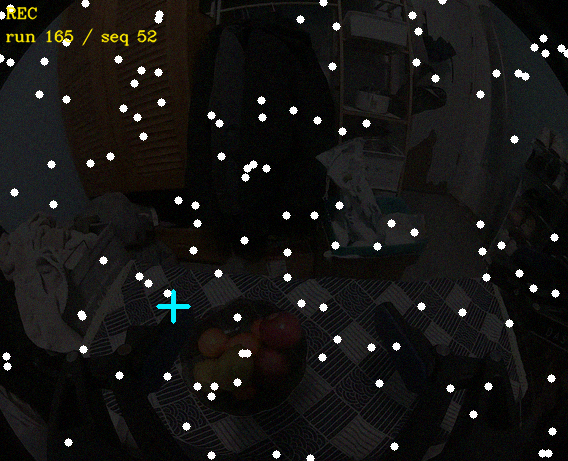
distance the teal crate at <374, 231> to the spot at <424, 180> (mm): 1364
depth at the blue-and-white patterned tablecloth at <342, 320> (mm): 418
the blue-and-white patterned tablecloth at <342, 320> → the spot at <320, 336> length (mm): 65
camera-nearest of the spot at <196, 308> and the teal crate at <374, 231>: spot at <196, 308>
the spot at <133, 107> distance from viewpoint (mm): 560
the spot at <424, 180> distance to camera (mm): 1596
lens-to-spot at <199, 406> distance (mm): 277
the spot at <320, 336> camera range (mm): 383
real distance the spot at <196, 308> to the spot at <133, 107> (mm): 725
